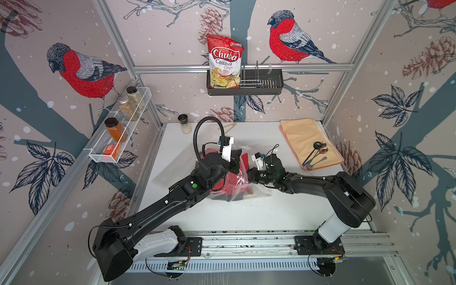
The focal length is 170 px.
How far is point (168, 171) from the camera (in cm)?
94.8
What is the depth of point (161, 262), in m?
0.72
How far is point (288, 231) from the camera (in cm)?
81.0
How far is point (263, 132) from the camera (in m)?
1.19
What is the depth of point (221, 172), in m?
0.60
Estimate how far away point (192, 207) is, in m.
0.54
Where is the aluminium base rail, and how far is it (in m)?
(287, 252), 0.739 m
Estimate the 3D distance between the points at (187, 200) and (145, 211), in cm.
10.8
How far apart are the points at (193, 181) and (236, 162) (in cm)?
16.4
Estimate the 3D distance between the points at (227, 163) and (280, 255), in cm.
46.3
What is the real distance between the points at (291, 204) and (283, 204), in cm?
4.1
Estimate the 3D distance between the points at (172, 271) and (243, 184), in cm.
44.6
